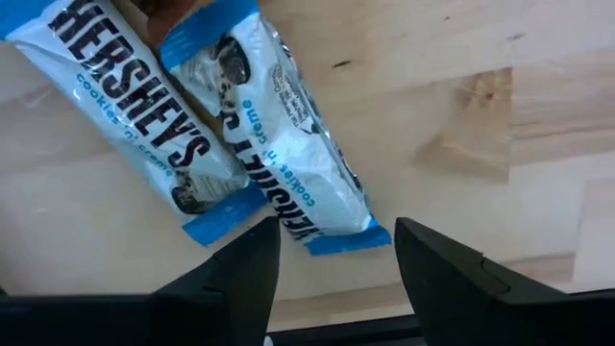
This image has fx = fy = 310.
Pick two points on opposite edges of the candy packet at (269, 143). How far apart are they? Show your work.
Physical size ≈ 2.6 cm
Edges: (242, 163), (316, 110)
Apparent size = √((316 − 242)² + (163 − 110)²) = 91 px
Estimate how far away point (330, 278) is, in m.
0.13
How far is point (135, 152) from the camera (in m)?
0.10
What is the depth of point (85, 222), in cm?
12.1
